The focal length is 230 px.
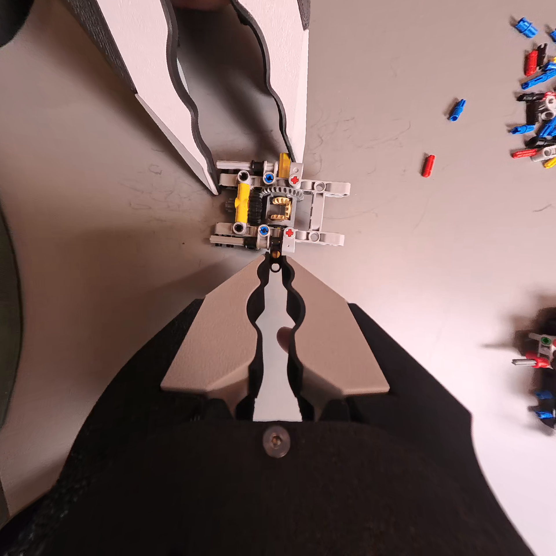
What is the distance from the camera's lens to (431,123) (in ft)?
0.569

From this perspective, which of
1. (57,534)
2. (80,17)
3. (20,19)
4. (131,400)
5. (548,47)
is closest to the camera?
(57,534)

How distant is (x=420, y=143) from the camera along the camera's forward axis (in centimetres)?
17.4

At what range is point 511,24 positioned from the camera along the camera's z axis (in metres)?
0.172

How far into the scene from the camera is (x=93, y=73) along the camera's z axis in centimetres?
15.8

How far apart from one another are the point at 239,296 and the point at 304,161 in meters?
0.123

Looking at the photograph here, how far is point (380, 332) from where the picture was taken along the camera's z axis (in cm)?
8.1

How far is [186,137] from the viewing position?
0.129 meters

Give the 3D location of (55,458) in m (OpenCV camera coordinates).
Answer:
(-0.162, 0.132, 0.170)

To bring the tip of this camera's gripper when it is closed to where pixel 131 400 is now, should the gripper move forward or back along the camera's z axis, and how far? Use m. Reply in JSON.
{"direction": "back", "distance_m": 0.092}

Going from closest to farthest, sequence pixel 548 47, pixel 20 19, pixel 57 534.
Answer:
1. pixel 57 534
2. pixel 20 19
3. pixel 548 47

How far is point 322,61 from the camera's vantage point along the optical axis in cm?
16.7

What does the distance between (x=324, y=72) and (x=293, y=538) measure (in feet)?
0.759

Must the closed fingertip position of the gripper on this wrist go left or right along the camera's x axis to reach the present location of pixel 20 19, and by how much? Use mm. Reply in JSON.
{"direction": "left", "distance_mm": 167}

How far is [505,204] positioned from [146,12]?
25.1 cm

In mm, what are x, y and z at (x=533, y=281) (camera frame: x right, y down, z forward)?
(203, 2, 185)

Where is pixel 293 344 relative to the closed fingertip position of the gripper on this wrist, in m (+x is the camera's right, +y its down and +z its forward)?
(0.005, 0.036, -0.076)

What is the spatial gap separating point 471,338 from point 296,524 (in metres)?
0.209

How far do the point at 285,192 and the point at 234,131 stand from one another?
6.5cm

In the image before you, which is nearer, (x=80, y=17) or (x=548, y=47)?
(x=80, y=17)

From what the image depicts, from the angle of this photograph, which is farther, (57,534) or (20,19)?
(20,19)

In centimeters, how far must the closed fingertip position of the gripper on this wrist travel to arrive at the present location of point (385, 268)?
8.6

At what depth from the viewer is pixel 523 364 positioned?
6.70 inches

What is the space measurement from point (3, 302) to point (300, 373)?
20.3 cm

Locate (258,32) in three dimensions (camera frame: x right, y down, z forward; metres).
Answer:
(-0.009, -0.110, 0.105)

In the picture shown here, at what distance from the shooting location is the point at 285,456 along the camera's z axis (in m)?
0.047
